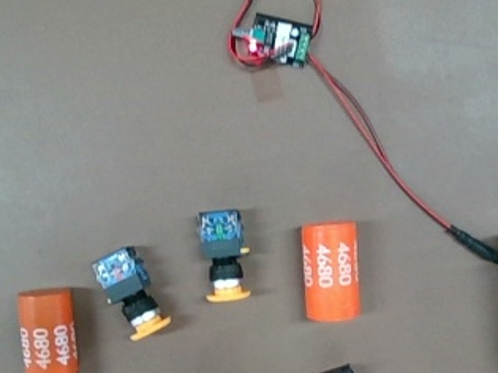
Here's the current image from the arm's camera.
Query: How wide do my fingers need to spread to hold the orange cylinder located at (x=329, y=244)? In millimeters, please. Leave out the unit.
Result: 44
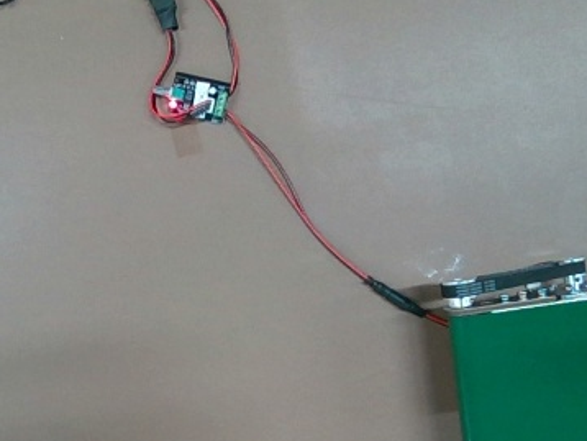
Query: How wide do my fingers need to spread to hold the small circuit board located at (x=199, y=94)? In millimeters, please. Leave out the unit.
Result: 35
